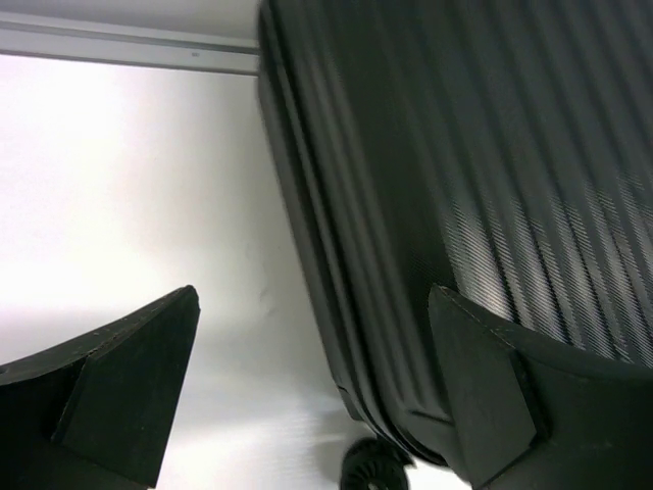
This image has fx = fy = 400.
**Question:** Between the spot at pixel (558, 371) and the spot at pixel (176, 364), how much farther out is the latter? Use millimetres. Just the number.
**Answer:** 59

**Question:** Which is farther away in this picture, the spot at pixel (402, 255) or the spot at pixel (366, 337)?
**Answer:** spot at pixel (366, 337)

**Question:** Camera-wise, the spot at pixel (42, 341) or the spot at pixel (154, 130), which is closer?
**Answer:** spot at pixel (42, 341)

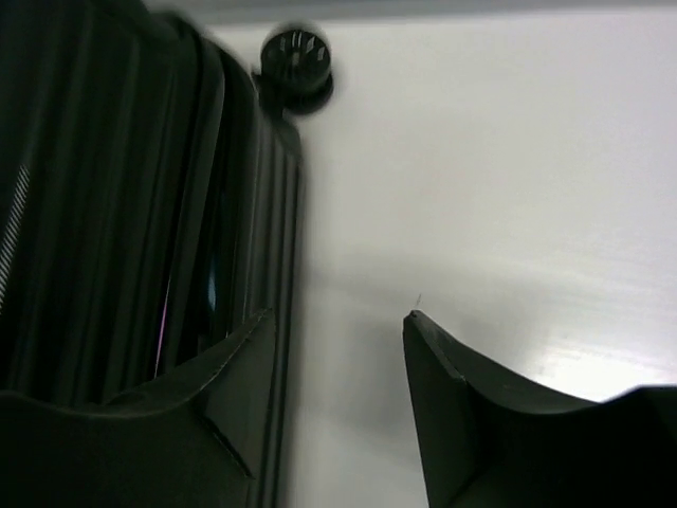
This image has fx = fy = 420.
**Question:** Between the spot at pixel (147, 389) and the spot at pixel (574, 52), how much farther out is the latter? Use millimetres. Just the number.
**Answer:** 198

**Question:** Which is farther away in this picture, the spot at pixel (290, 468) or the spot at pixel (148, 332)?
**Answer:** spot at pixel (290, 468)

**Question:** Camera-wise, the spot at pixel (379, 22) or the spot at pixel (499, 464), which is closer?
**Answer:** spot at pixel (499, 464)

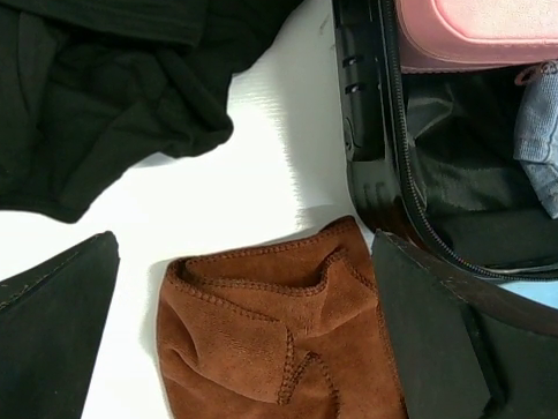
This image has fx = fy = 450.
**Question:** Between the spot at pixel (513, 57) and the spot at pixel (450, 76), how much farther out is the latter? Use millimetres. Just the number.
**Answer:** 101

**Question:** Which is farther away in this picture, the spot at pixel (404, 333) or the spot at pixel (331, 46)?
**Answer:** spot at pixel (331, 46)

